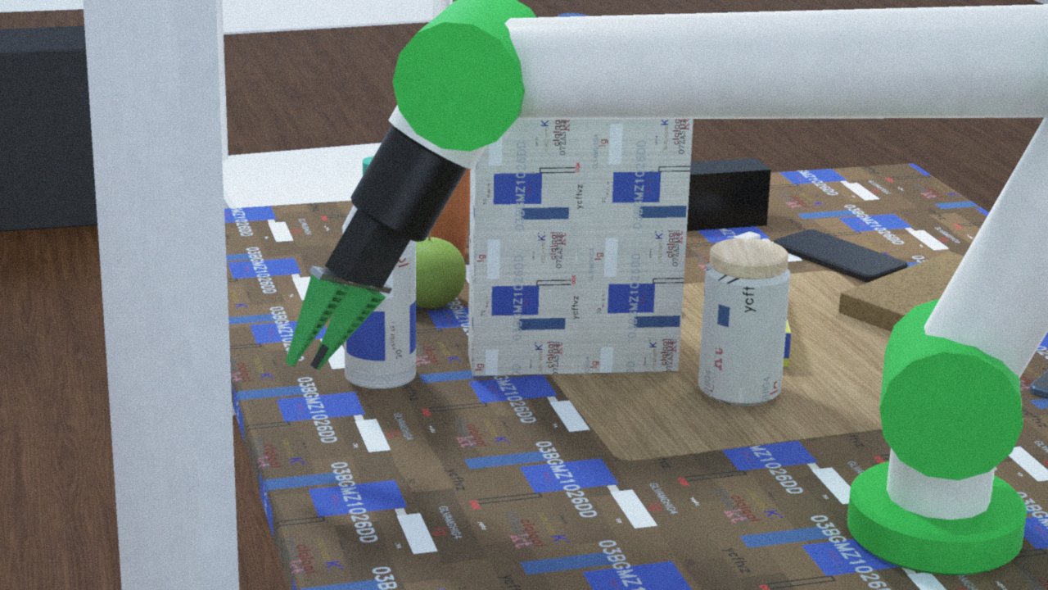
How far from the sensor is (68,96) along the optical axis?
3.958 meters

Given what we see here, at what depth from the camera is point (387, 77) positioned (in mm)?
5308

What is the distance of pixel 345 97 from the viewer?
5.096 meters

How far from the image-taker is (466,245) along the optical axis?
6.798 feet

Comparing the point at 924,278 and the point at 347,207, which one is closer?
the point at 924,278

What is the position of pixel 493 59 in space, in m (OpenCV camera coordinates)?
(-0.024, -0.183, 1.432)

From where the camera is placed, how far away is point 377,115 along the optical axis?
4.945 meters

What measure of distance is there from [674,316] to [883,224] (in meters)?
0.528

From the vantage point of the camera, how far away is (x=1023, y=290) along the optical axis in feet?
4.412

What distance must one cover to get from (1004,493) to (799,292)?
0.524 m

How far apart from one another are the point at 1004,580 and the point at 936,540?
6.3cm

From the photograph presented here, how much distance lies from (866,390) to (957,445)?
34.7cm

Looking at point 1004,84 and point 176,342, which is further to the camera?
point 1004,84

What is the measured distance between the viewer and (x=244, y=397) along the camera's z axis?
168.4cm

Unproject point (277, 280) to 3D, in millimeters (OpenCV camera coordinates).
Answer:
(-262, -15, 1958)

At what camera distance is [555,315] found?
1.722 meters

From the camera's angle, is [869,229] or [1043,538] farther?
[869,229]
